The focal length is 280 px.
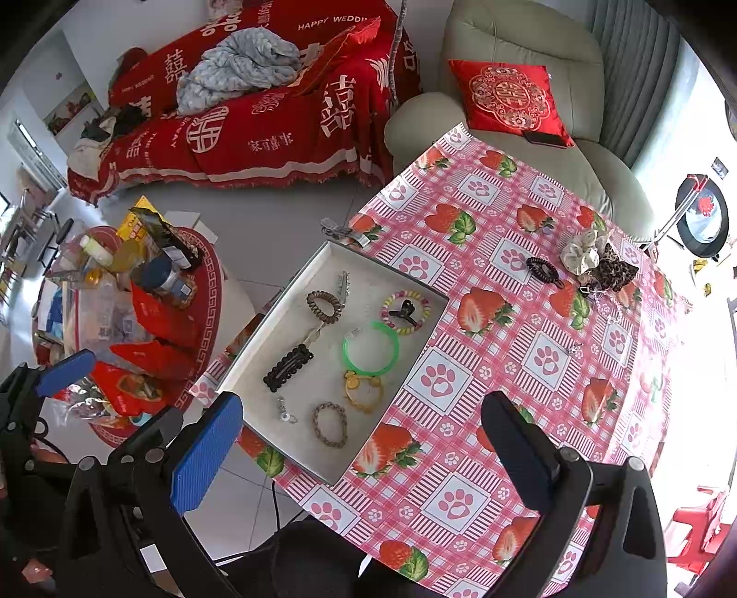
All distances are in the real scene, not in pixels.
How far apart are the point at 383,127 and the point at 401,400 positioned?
91.2 cm

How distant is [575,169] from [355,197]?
0.929 metres

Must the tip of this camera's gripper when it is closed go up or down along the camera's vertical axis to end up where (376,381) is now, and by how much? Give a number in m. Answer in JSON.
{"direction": "down", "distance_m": 0.053}

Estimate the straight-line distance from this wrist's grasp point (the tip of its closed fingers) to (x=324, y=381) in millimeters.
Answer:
260

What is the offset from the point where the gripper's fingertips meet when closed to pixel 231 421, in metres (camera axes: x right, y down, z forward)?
(-0.052, 0.006, -0.031)

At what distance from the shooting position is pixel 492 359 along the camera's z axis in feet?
1.211

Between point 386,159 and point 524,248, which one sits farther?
point 386,159

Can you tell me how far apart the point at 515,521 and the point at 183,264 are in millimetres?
943

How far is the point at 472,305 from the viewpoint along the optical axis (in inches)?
15.93

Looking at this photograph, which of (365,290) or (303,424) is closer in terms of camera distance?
(303,424)

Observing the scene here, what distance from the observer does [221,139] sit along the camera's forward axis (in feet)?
3.290

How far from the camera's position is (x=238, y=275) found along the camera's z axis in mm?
1132

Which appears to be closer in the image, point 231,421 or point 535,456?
point 535,456

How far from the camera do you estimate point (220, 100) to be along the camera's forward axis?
101.4 centimetres

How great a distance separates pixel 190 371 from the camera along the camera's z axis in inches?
23.75

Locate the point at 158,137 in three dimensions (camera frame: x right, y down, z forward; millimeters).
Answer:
(-1144, -999, 1052)

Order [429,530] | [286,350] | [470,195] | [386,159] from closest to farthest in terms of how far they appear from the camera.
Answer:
[429,530]
[286,350]
[470,195]
[386,159]

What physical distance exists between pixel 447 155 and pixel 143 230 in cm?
86.1

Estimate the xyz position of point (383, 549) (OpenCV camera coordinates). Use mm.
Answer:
(31, 315, 281)

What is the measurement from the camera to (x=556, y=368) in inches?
13.83

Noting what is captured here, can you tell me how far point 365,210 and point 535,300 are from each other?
13.04 inches

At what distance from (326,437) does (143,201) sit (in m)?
0.824

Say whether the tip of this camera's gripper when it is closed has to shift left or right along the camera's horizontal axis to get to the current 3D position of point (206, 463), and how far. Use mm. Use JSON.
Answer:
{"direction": "left", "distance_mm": 53}

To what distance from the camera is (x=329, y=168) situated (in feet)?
3.473

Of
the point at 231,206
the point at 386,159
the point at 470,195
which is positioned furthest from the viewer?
the point at 231,206

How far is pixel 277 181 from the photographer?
1.185 meters

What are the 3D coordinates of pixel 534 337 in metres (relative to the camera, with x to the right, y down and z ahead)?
(0.264, 0.036, 0.374)
